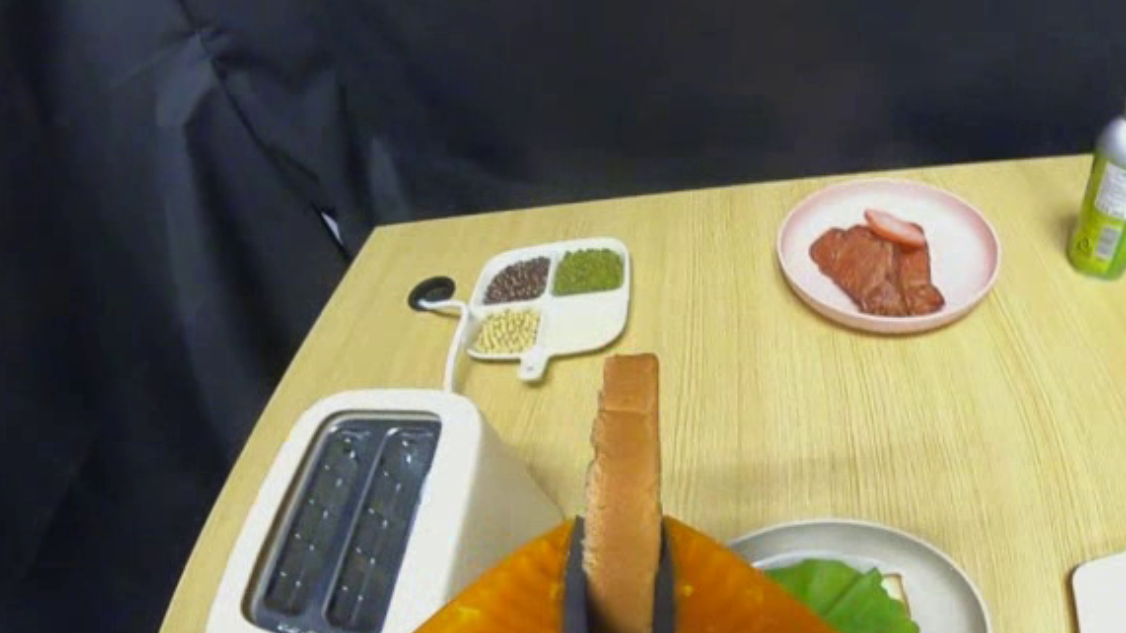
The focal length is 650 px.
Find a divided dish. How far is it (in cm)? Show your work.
Position in the image: (551, 304)
Edges: (472, 309), (628, 309)
Span in the image = 628 − 472 = 156 px
Actual span ≈ 14.5 cm
Depth = focal length × actual span / span in the image = 650 × 14.5 / 156 = 60.4 cm
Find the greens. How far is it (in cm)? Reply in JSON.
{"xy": [858, 606], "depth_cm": 28.1}
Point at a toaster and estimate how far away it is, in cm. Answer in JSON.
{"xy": [359, 533], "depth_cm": 24.5}
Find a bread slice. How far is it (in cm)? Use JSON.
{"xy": [626, 493], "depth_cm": 12.7}
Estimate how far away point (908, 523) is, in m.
0.345
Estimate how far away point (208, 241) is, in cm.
82.6
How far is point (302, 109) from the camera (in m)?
0.871
